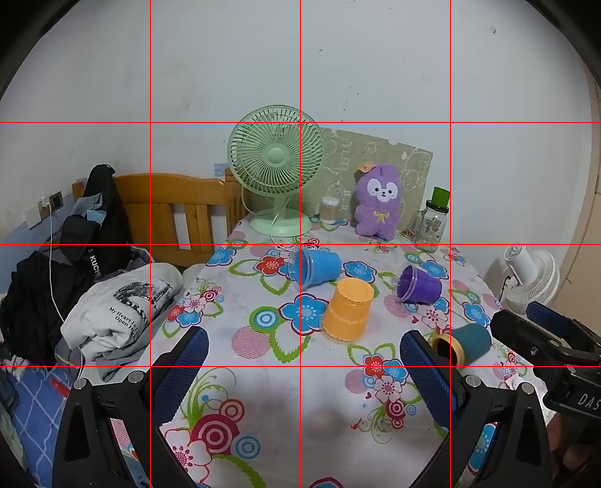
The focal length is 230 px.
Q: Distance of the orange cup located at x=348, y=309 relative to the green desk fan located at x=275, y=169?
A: 33.0 cm
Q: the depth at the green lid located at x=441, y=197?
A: 52.5 cm
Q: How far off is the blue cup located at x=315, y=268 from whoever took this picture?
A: 39.0 cm
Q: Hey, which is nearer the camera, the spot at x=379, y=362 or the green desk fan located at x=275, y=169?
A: the spot at x=379, y=362
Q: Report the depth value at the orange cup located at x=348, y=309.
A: 29.5 cm
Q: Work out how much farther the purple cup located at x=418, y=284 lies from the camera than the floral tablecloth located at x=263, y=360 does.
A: 8.6 cm
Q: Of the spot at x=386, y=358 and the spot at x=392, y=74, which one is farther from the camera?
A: the spot at x=392, y=74
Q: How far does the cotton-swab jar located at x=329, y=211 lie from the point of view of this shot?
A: 67.6 cm
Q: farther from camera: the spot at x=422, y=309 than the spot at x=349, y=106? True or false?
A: false
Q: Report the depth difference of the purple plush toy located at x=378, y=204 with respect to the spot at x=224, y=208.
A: -13.5 cm
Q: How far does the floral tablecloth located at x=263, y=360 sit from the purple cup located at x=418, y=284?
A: 28.5 cm
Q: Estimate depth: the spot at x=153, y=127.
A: 58.7 cm
